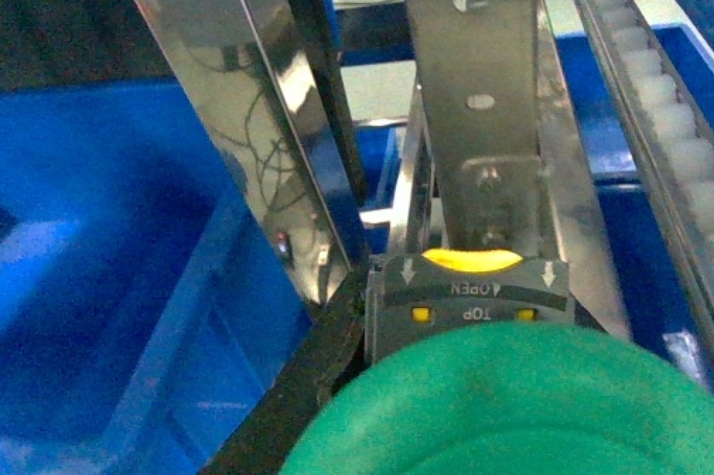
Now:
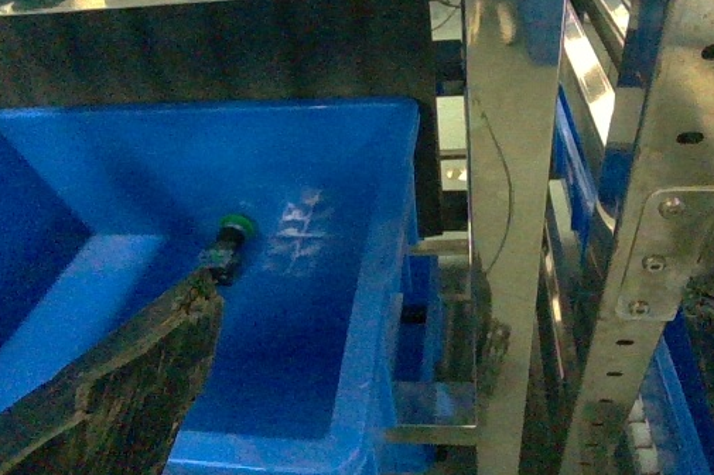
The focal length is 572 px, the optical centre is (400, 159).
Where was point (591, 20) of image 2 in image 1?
out of view
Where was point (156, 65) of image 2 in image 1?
[39, 48]
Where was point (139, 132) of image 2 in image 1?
[34, 118]
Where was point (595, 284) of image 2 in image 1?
hidden
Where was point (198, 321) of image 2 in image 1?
on the gripper
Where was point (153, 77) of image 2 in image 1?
[39, 60]
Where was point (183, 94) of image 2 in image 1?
[72, 76]
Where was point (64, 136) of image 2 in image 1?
out of view
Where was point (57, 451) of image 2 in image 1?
on the gripper
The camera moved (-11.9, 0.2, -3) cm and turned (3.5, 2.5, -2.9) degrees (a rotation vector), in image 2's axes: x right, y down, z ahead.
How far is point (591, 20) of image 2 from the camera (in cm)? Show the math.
In image 1: out of view, so can't triangulate
Depth by eye ≈ 63.8 cm
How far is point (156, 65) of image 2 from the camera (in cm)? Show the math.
In image 1: (39, 48)
Lens distortion: small
Without the rotation = (39, 48) rotated by (-3.5, -2.5, 2.9) degrees = (13, 62)
Parallax in x = 13 − 156 = -143 px
Pixels from centre = 13 − 400 = -387 px
Depth = (focal length × move right − pixels from centre × move ahead) / parallax = (572 × (-11.9) − (-387) × (-3)) / (-143) = (-6806.8 − 1161) / (-143) = -7967.8 / (-143) = 55.7 cm
